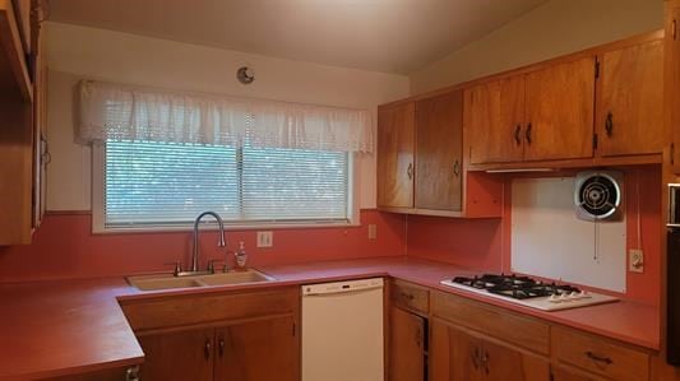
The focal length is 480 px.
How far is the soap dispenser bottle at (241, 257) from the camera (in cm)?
333.2
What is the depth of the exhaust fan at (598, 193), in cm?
257.2
